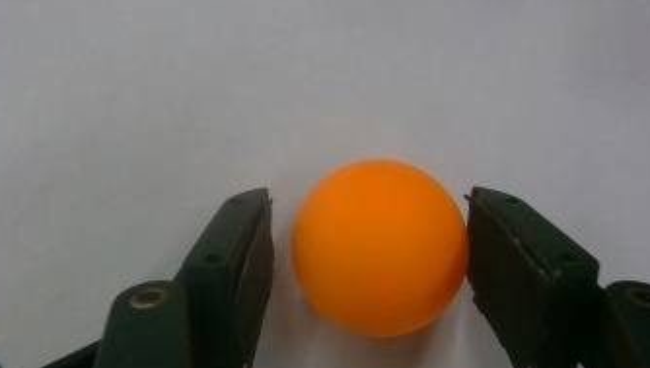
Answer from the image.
The point at (x=322, y=6) and the orange ball @ (x=380, y=248) are 12.7 cm apart.
The straight-line distance between the point at (x=211, y=185) and the point at (x=115, y=219) is 2.8 cm.
The scene depth at the orange ball @ (x=380, y=248) is 8.5 cm.
Of the point at (x=115, y=219) and the point at (x=505, y=36), the one farther from the camera is the point at (x=505, y=36).
